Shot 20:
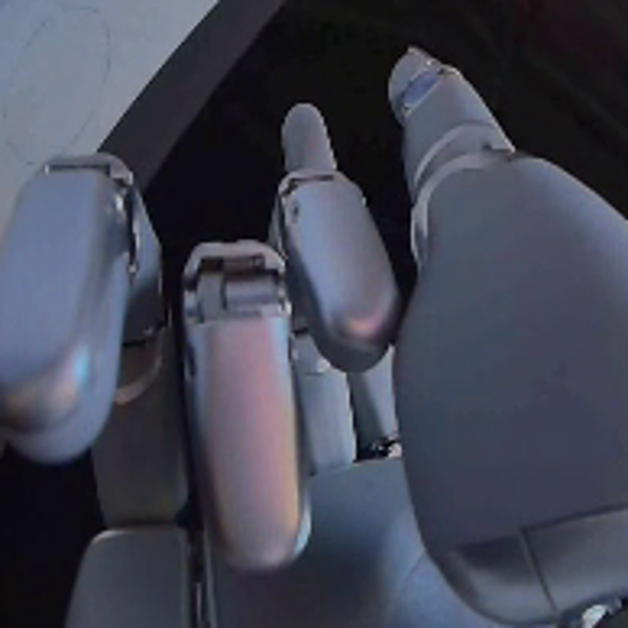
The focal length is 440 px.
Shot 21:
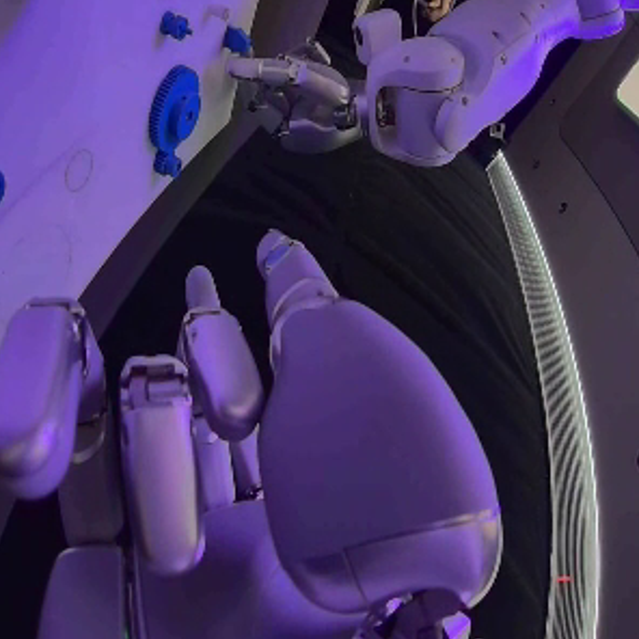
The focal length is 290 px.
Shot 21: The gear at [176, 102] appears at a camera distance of 18.4 cm.
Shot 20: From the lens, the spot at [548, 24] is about 87.9 cm away.
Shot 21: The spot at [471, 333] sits 111.8 cm from the camera.
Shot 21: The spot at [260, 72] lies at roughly 25.6 cm from the camera.
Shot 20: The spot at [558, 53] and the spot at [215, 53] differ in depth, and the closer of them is the spot at [215, 53].
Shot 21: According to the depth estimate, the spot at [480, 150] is 234.1 cm from the camera.
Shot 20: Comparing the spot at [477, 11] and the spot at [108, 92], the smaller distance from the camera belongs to the spot at [108, 92].
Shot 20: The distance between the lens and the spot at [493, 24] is 84.3 cm.
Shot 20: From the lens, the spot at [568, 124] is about 80.4 cm away.
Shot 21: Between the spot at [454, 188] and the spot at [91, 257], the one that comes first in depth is the spot at [91, 257].
